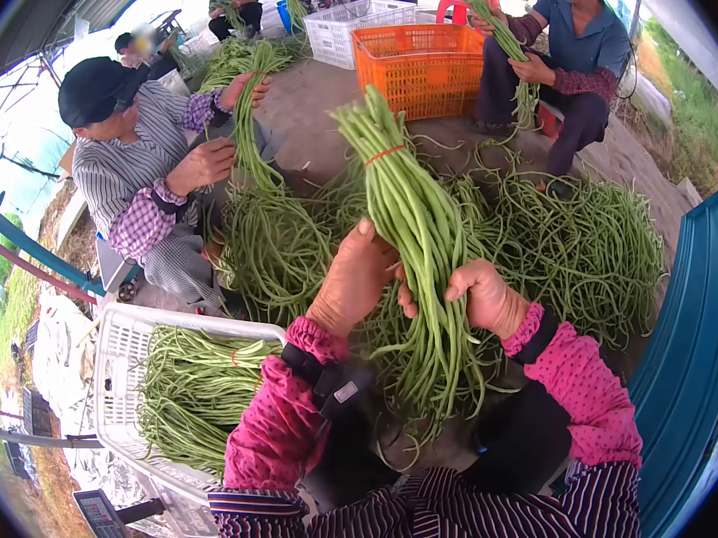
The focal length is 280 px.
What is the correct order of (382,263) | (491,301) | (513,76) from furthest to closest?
(513,76)
(382,263)
(491,301)

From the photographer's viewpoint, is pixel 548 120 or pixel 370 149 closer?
pixel 370 149

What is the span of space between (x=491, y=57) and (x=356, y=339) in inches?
40.21

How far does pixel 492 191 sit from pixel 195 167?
0.91m

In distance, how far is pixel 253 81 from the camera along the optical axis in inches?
18.41

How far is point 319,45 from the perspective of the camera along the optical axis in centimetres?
121.3

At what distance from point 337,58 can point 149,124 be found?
1.16m

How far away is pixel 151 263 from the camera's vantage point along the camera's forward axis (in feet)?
1.51

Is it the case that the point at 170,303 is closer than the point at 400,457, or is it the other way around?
the point at 400,457

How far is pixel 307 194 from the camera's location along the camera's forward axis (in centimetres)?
96.5

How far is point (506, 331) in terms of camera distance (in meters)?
0.28

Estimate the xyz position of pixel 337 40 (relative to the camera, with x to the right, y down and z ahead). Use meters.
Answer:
(-0.109, -1.213, 1.094)

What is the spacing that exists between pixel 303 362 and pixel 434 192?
0.725 ft

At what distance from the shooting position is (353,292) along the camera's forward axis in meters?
0.29

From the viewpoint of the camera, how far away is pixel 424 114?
39.95 inches

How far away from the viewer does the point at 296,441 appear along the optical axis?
260 millimetres

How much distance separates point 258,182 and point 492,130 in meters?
0.91

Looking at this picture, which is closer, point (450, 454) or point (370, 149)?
point (370, 149)

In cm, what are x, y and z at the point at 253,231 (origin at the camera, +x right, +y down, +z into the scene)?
(-28.8, -10.2, 71.4)

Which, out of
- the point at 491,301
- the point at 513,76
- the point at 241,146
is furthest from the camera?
the point at 513,76

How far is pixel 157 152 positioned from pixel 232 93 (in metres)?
0.26

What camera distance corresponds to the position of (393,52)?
0.99m

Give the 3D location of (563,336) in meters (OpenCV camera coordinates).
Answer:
(0.231, 0.077, 0.242)
